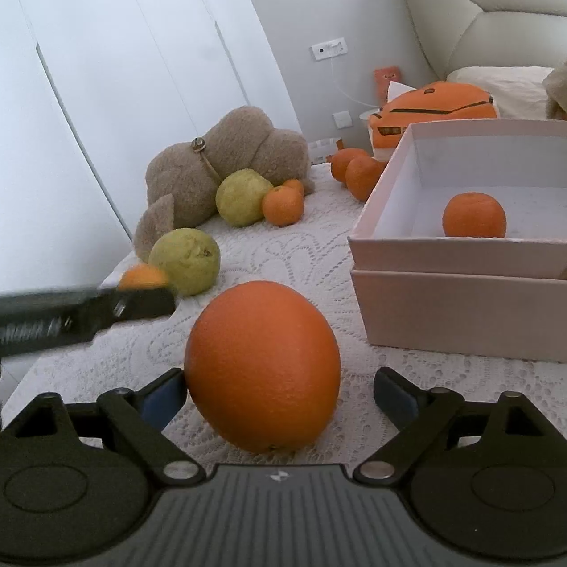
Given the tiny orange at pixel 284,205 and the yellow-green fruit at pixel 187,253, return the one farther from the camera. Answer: The tiny orange is the farther one.
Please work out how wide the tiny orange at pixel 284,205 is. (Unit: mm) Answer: Looks like 41 mm.
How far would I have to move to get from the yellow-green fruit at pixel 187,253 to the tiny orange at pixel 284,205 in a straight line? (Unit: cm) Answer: Around 11.1 cm, point to point.
